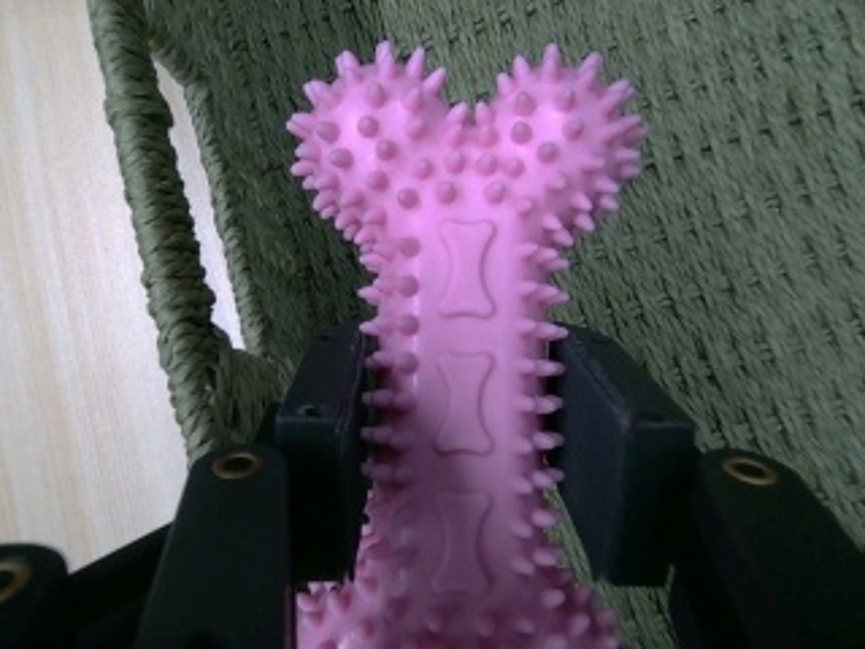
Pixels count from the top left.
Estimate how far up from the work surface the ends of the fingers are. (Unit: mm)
~112 mm
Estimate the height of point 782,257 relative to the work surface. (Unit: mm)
~0 mm
